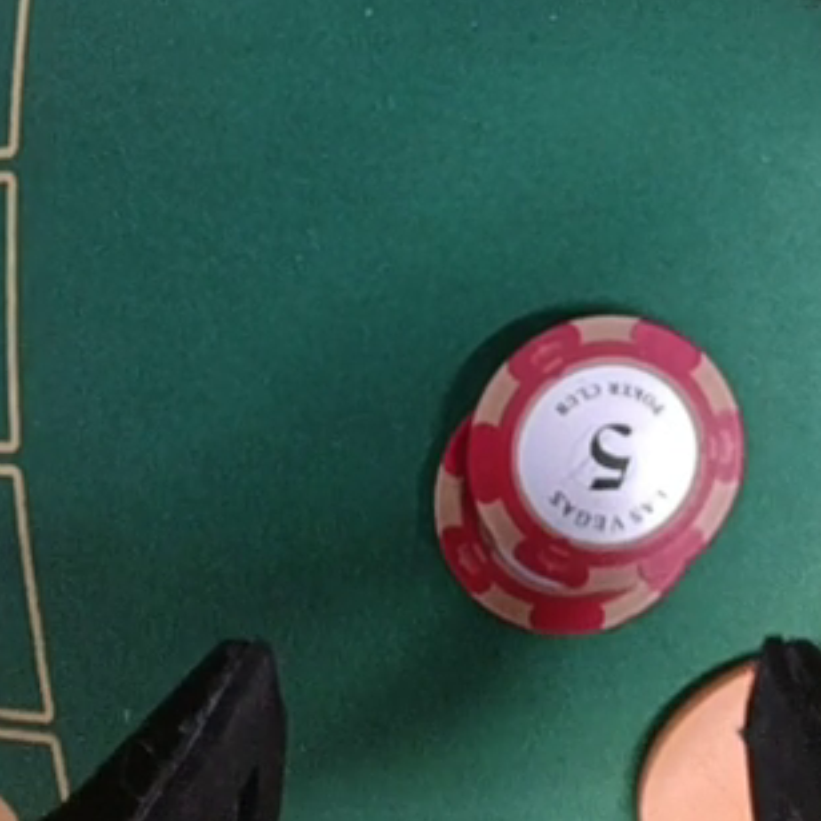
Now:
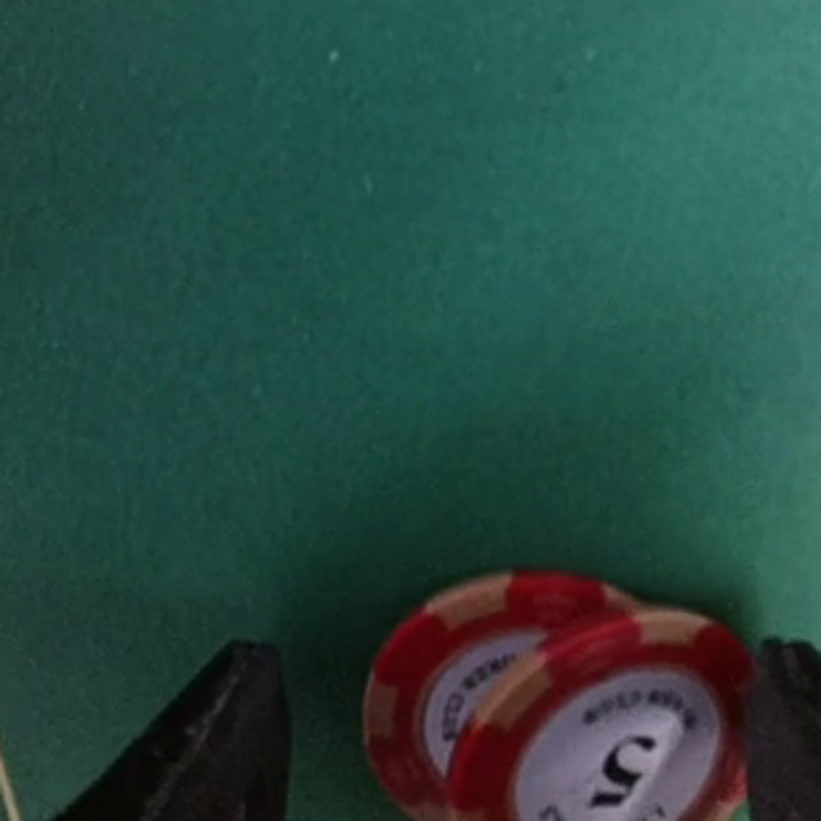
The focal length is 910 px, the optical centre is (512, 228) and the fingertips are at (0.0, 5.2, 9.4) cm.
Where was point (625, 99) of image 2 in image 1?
[578, 49]
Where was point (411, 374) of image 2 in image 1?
[420, 244]
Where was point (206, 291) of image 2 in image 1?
[263, 182]
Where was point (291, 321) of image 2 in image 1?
[329, 204]
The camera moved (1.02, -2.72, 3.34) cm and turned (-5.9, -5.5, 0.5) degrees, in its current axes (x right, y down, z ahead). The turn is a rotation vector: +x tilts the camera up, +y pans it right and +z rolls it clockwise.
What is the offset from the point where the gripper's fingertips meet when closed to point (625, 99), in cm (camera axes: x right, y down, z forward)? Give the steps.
Match in image 1: (578, 49)
Lens distortion: small
Without the rotation = (578, 49) rotated by (5.9, 5.5, -0.5) degrees = (668, -55)
Shift in y = -55 - 99 = -154 px
Pixels from centre = -55 - 228 = -283 px
Depth = (focal length · move down - pixels from centre · move ahead) / shift = (910 · (-2.72) - (-283) · 3.34) / (-154) = (-2475.2 - (-945.22)) / (-154) = -1529.98 / (-154) = 9.9 cm
Right of the camera = (x - centre x) · depth / focal length = (625 - 512) · 9.9 / 910 = 1.2 cm
Down from the camera = (y - centre y) · depth / focal length = (99 - 228) · 9.9 / 910 = -1.4 cm
Offset = (right, down, depth) - fingertips = (1.2, -1.4, 9.9) - (0.0, 5.2, 9.4) = (1.2, -6.6, 0.5) cm
Would the fingertips close on that exact spot? no
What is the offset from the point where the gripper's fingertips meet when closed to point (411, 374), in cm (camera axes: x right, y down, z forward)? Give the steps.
Match in image 1: (420, 244)
Lens distortion: small
Without the rotation = (420, 244) rotated by (5.9, 5.5, -0.5) degrees = (507, 151)
Shift in y = 151 - 374 = -223 px
Pixels from centre = 151 - 228 = -77 px
Depth = (focal length · move down - pixels from centre · move ahead) / shift = (910 · (-2.72) - (-77) · 3.34) / (-223) = (-2475.2 - (-257.18)) / (-223) = -2218.02 / (-223) = 9.9 cm
Right of the camera = (x - centre x) · depth / focal length = (411 - 512) · 9.9 / 910 = -1.1 cm
Down from the camera = (y - centre y) · depth / focal length = (374 - 228) · 9.9 / 910 = 1.6 cm
Offset = (right, down, depth) - fingertips = (-1.1, 1.6, 9.9) - (0.0, 5.2, 9.4) = (-1.1, -3.6, 0.5) cm
Would the fingertips close on that exact spot? no
